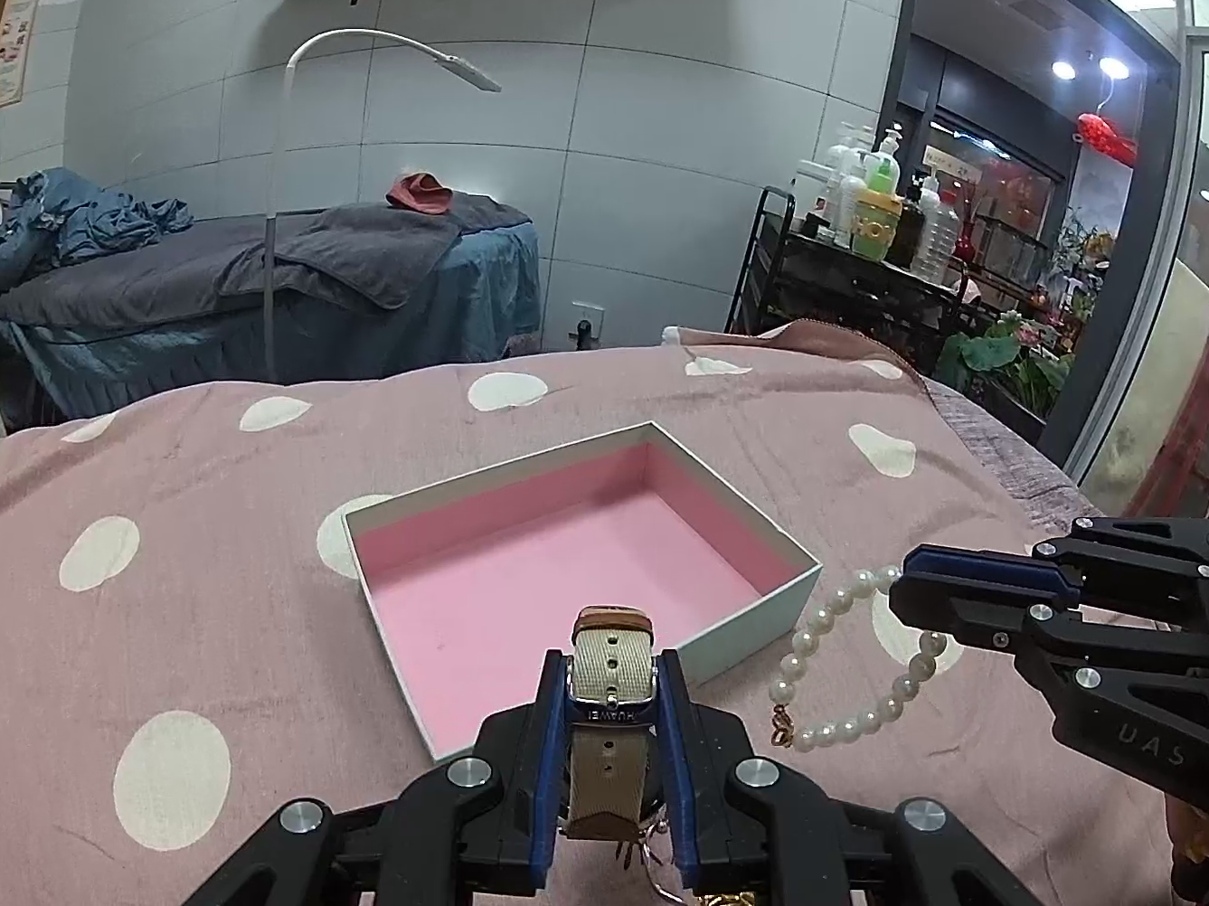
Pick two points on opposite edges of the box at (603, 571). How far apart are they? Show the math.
True span ≈ 21.2 cm
Opposite edges: (382, 638), (771, 522)
Span in the image = √((771 − 382)² + (638 − 522)²) = 406 px
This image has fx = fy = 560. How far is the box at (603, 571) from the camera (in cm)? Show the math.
Distance = focal length × true span ÷ span in the image = 560 × 21.2 ÷ 406 = 29.2 cm
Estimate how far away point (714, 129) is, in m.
1.074
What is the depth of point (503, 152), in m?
1.165
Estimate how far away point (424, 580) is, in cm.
29.6
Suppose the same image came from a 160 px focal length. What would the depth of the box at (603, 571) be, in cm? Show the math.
Distance = focal length × true span ÷ span in the image = 160 × 21.2 ÷ 406 = 8.4 cm
